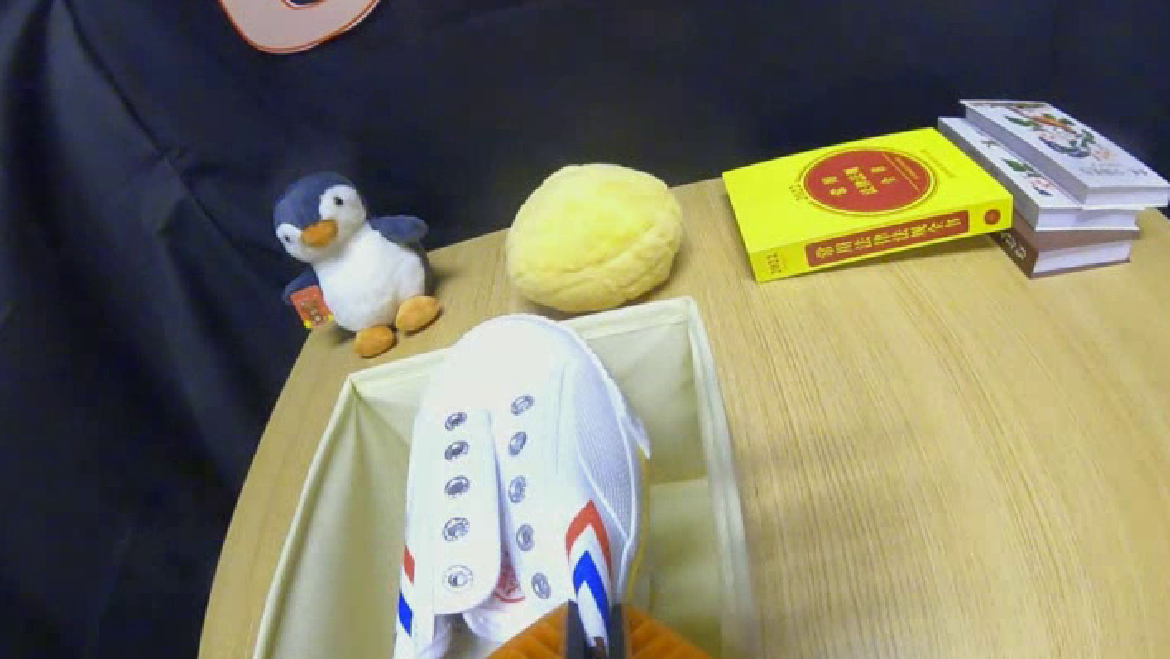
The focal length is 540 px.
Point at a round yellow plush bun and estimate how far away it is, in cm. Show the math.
Position in the image: (594, 237)
Opposite edges: (505, 239), (684, 239)
Size in the image = 684 - 505 = 179 px
True size ≈ 16.1 cm
Distance from the camera = focal length × true size / size in the image = 540 × 16.1 / 179 = 48.6 cm
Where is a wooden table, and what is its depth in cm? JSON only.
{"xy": [1006, 467], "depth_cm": 28.8}
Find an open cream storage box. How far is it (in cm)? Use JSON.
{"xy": [308, 567], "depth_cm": 23.5}
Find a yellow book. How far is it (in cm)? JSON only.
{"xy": [866, 202], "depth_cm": 43.4}
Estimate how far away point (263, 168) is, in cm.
66.2
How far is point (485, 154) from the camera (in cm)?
65.7
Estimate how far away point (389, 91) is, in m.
0.58
